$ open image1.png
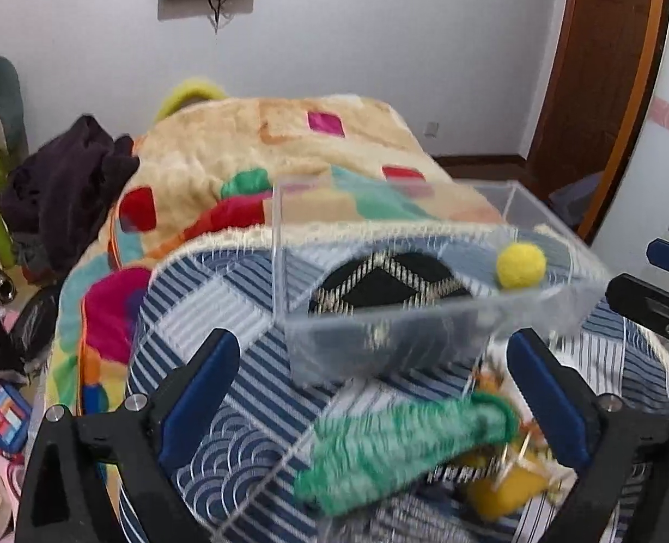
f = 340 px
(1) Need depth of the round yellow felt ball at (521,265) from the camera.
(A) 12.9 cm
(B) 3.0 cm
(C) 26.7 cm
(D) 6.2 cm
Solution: (C) 26.7 cm
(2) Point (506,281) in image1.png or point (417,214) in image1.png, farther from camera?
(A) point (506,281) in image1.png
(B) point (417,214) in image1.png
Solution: (B) point (417,214) in image1.png
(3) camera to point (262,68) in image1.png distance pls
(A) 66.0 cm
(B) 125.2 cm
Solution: (B) 125.2 cm
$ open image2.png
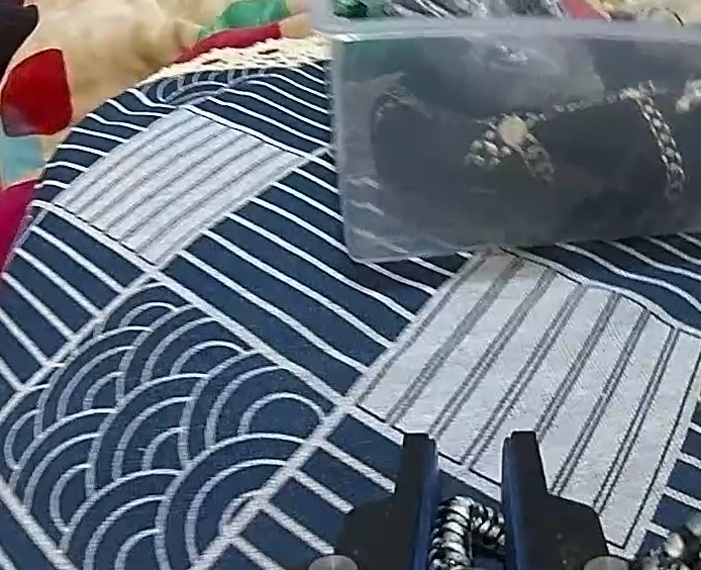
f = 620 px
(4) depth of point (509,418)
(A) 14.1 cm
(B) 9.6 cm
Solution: (A) 14.1 cm
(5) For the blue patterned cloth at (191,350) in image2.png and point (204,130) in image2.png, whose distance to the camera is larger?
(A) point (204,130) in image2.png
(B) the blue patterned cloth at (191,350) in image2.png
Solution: (A) point (204,130) in image2.png
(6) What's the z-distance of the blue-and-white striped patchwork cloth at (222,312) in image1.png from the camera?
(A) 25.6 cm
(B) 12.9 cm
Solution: (A) 25.6 cm
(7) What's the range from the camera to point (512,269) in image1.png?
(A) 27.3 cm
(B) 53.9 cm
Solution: (A) 27.3 cm
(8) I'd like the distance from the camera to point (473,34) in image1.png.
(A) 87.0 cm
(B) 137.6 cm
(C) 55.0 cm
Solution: (B) 137.6 cm
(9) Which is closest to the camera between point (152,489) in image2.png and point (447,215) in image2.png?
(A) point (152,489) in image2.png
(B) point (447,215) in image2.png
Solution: (A) point (152,489) in image2.png
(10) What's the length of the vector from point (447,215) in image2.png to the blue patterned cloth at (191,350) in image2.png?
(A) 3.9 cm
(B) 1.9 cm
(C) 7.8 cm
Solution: (C) 7.8 cm
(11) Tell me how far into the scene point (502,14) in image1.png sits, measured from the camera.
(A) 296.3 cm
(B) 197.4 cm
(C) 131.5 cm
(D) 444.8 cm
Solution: (C) 131.5 cm
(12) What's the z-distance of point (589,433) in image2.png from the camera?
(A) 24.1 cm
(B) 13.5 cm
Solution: (B) 13.5 cm
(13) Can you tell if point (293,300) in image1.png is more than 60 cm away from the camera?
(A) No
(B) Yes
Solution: (A) No
